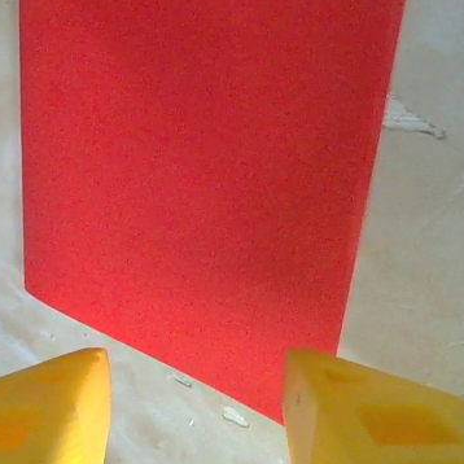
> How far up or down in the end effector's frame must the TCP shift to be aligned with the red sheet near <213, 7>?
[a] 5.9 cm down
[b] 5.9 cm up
b
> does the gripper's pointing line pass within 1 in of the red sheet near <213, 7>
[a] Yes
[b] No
b
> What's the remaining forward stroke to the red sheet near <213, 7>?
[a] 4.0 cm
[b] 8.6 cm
a
